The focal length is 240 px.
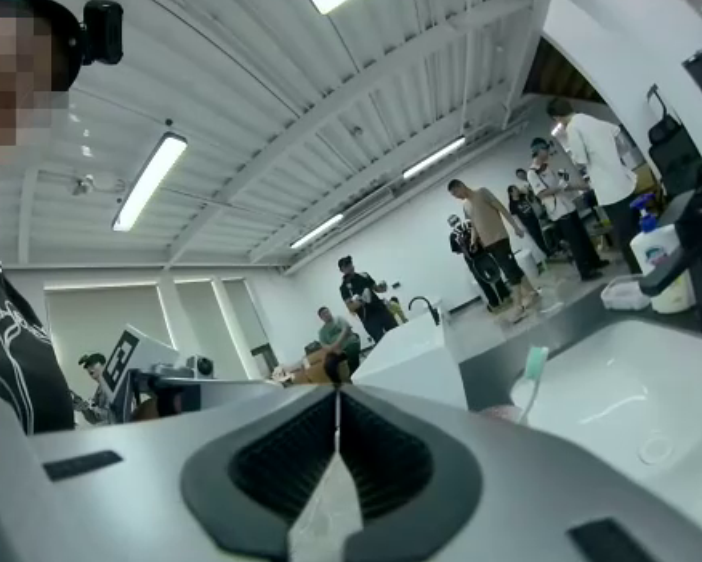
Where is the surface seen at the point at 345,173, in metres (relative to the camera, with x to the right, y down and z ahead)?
(-0.074, -1.631, 3.473)

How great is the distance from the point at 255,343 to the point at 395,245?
309.0cm

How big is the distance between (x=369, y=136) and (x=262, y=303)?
11.771ft

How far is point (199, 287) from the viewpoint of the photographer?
11.510 ft

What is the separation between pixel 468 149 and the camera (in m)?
3.894

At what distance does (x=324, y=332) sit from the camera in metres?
3.780

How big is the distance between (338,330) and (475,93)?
13.570ft

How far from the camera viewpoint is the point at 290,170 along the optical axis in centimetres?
276.8

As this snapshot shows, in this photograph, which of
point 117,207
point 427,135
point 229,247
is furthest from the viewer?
point 229,247

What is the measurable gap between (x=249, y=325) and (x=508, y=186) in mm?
5330

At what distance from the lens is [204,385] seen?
0.145m

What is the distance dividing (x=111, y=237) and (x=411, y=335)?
3392mm

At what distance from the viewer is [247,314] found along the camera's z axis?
4210 mm

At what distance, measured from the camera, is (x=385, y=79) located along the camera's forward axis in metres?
1.794

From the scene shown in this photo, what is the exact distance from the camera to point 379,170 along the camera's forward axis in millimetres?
3505

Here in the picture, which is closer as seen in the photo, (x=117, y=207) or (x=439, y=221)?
(x=117, y=207)

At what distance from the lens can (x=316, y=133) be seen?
237.7 cm

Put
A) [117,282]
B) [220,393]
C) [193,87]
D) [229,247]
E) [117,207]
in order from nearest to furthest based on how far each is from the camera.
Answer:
[220,393] → [193,87] → [117,207] → [117,282] → [229,247]

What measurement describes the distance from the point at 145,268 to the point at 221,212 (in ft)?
4.994

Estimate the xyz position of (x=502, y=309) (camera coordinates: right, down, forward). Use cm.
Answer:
(205.2, 40.4, 301.5)

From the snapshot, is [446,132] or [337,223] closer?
[446,132]

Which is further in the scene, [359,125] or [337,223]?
[337,223]

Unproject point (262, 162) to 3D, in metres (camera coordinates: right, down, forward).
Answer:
(-0.906, -1.218, 2.222)
